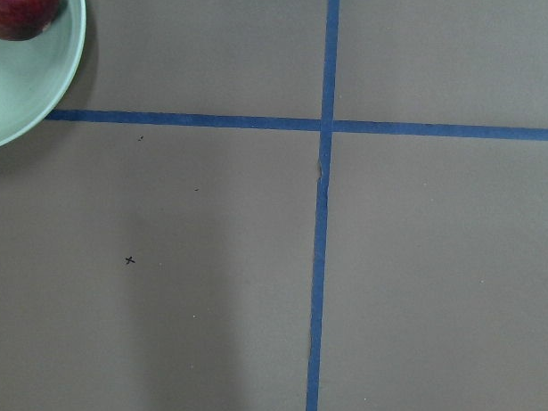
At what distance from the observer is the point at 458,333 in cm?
36.6

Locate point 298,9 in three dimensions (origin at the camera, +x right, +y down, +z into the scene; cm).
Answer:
(2.1, -16.7, 35.1)

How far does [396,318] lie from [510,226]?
0.13m

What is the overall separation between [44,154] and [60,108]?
43 millimetres

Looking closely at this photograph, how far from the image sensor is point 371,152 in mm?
358

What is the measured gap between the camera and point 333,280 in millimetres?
364

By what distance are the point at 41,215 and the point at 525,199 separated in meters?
0.42

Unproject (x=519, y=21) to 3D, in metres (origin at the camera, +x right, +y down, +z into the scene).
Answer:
(0.211, -0.157, 0.352)

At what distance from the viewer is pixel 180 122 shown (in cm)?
35.7

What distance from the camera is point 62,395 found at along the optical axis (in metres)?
0.37

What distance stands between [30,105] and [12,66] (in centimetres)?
4.1

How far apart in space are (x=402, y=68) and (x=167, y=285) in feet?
0.91

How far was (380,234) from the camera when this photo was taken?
1.186 ft

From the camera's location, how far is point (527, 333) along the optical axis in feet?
1.20

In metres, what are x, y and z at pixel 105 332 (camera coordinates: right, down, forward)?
(-0.150, 0.114, 0.368)

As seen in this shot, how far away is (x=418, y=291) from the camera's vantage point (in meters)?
0.36

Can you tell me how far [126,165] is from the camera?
0.36 metres

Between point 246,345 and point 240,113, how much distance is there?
0.20 meters
